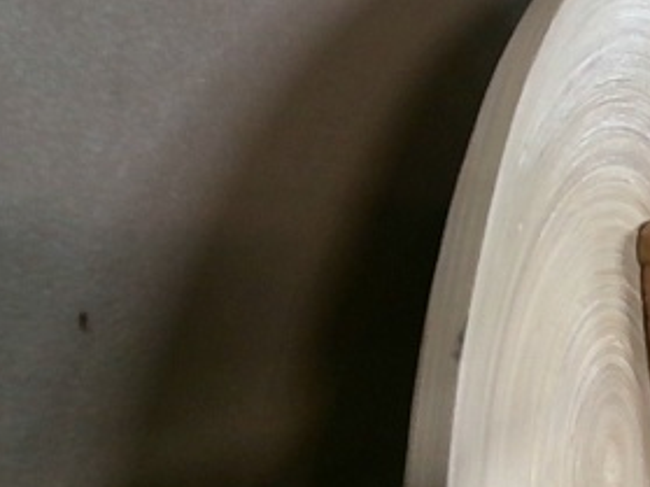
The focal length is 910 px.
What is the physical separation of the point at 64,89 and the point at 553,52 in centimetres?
10.2

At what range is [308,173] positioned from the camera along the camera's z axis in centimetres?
16.7

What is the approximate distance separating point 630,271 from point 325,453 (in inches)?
4.90

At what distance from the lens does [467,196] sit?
0.149 m

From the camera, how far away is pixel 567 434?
8.92 inches

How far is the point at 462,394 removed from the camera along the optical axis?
0.136m

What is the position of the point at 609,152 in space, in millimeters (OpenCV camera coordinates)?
(77, -25, 236)

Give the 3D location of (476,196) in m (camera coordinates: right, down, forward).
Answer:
(0.025, -0.008, 0.149)

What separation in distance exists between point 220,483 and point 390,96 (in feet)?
0.274

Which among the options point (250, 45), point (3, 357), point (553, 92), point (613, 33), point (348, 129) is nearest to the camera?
point (3, 357)

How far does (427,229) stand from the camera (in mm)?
202

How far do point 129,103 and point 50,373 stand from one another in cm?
3.8

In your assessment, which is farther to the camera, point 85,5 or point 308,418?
point 308,418

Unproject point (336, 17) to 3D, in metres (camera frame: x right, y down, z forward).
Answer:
(0.003, -0.043, 0.171)

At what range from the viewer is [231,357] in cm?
15.3

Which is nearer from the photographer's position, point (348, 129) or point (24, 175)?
point (24, 175)

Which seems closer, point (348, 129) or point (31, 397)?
point (31, 397)

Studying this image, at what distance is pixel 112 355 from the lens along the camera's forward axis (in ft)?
0.439

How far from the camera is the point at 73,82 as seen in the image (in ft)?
0.413

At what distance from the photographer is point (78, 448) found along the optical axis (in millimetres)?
130

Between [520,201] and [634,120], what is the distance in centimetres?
7.4

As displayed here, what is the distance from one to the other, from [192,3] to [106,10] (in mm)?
16

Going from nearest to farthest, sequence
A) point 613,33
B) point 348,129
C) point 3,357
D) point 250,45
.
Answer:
point 3,357 < point 250,45 < point 348,129 < point 613,33
